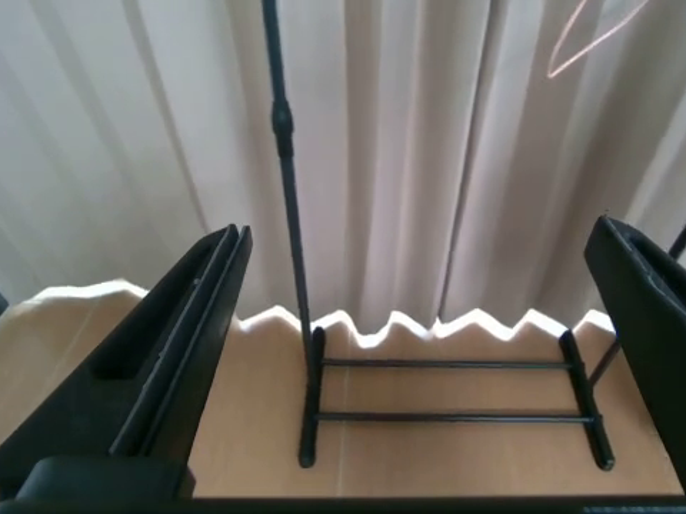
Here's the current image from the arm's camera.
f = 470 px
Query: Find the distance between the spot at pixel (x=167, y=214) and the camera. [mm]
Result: ~1255 mm
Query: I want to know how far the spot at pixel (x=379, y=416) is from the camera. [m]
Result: ~1.240 m
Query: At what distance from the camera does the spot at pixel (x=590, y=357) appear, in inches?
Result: ~52.8 in
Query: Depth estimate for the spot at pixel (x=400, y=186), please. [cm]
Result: ~110.2 cm
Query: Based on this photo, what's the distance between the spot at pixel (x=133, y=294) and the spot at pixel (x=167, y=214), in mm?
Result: ~439 mm
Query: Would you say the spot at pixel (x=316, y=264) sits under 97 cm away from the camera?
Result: Nope
